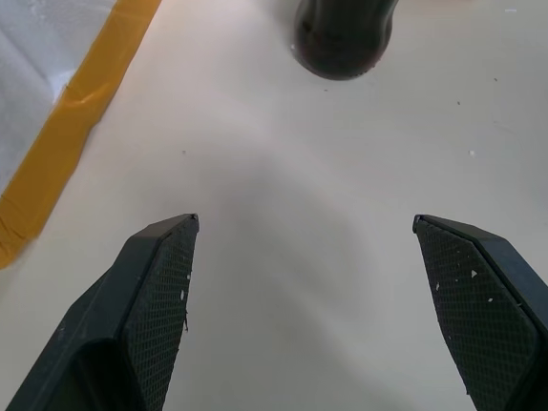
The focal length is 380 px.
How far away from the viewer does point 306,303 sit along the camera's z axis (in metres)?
0.146

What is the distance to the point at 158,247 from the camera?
75 millimetres

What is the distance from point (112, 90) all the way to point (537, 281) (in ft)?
0.615

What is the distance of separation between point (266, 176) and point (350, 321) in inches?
2.71

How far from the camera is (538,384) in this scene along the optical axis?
61 millimetres

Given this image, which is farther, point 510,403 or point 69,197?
point 69,197

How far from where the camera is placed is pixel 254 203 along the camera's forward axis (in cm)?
16.1

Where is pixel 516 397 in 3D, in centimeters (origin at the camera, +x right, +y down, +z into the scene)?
(4.0, 3.2, 6.3)

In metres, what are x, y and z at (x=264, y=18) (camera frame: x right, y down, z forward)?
(-0.005, -0.099, 0.196)

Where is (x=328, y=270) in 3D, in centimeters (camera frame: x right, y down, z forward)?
(2.2, 2.6, 15.1)

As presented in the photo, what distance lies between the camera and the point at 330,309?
0.145 meters

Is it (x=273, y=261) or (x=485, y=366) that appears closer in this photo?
(x=485, y=366)

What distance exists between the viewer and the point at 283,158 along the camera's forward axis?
0.169 m

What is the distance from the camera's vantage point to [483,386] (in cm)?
7.1

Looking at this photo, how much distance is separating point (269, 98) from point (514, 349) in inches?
5.75

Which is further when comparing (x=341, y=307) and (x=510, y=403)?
(x=341, y=307)

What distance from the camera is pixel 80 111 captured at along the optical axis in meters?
0.176

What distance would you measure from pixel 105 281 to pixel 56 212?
11.8 cm

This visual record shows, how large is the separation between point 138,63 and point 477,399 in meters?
0.189

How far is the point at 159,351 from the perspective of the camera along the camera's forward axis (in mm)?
72

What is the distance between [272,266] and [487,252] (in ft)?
0.292
